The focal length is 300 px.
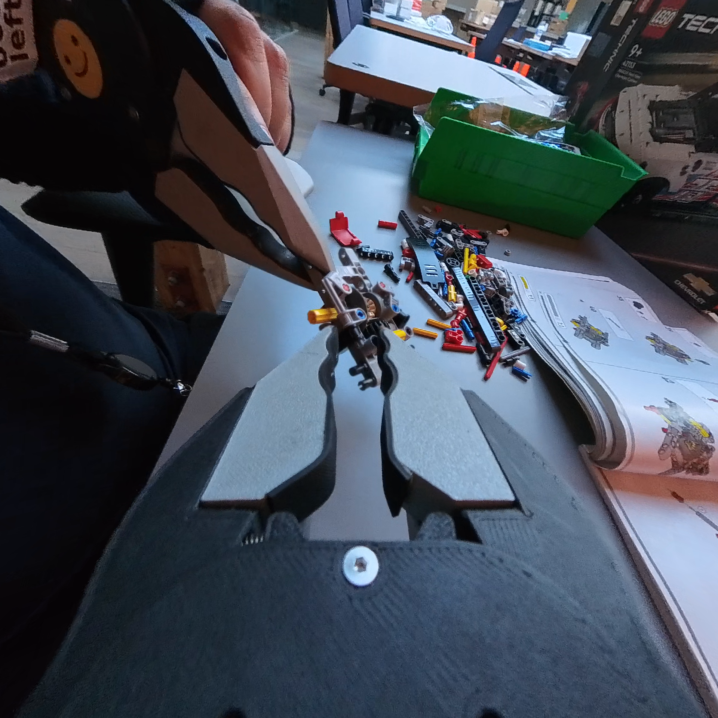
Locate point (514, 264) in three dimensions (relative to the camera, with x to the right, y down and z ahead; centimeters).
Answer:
(19.9, -12.2, 38.7)

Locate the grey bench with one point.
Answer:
[272, 295]

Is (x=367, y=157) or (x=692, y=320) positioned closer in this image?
(x=692, y=320)

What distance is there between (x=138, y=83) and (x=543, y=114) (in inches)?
25.01

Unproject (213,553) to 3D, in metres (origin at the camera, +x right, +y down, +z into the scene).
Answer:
(-0.026, 0.035, 0.055)

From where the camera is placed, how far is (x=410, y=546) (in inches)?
2.07

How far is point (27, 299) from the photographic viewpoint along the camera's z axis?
0.169 metres

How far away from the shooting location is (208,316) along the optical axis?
0.386m

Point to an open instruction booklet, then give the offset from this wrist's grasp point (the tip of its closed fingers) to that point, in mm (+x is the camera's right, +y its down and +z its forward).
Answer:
[621, 349], offset (260, 5, 145)

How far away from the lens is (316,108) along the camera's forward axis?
3.108 m

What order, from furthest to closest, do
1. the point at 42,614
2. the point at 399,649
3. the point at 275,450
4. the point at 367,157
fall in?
the point at 367,157
the point at 42,614
the point at 275,450
the point at 399,649

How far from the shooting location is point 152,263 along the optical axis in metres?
0.407

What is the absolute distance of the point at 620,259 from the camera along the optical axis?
0.463 metres

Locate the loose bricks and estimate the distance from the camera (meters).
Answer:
(466, 279), 0.324 meters

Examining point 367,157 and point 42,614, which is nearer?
point 42,614

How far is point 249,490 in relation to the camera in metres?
0.065

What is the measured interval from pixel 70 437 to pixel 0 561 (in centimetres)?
5.9

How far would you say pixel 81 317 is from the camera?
0.199 m

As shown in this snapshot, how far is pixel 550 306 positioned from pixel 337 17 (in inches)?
44.01

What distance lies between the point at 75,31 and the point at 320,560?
222 millimetres
